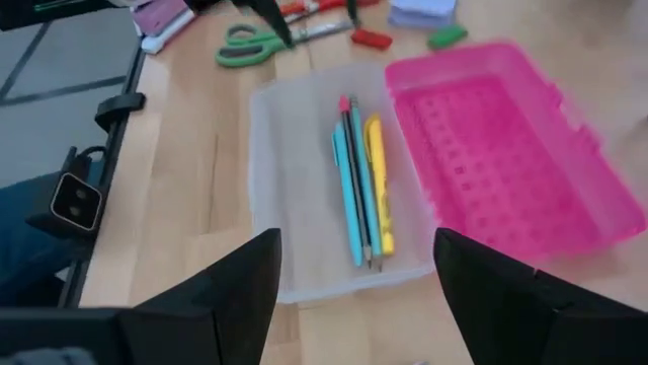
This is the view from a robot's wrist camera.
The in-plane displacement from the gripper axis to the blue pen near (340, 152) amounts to 3 mm to the right and 24 mm down.
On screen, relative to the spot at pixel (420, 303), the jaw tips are higher.
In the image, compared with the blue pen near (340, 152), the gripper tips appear lower.
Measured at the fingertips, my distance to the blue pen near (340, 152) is 202 mm.
